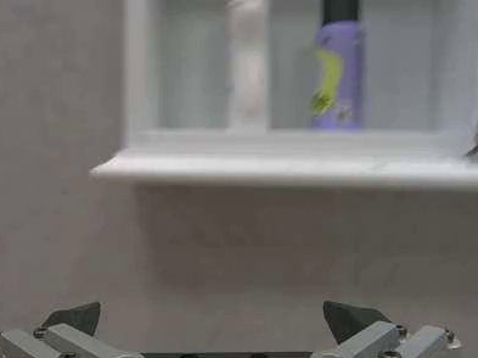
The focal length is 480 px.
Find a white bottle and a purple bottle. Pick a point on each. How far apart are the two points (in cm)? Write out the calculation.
White bottle: at (249, 0), depth ~ 40.6 cm
Purple bottle: at (338, 100), depth ~ 40.8 cm
Gap across the image ~ 11.4 cm
Depth gap = 40.8 - 40.6 = 0.2 cm
Total distance = sqrt(gap across the image**2 + depth gap**2) = sqrt(11.4**2 + 0.2**2) = 11.4 cm
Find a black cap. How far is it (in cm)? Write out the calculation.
Pixel: (338, 6)
Edges: (322, 9), (360, 9)
Apparent size = 360 - 322 = 38 px
Actual size ~ 3.2 cm
Depth = focal length * actual size / apparent size = 480 * 3.2 / 38 = 40.4 cm
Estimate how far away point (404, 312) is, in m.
0.48
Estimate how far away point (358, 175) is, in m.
0.36
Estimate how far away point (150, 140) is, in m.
0.41
